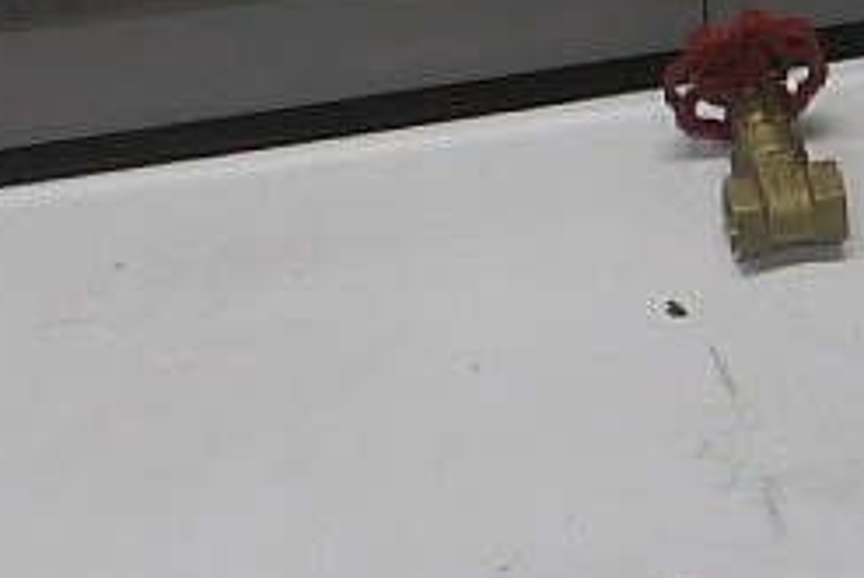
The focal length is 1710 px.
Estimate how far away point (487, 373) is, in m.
0.478
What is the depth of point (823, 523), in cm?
42.9
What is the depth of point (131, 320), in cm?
50.4
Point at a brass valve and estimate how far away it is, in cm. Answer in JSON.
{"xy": [781, 197], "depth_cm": 49.0}
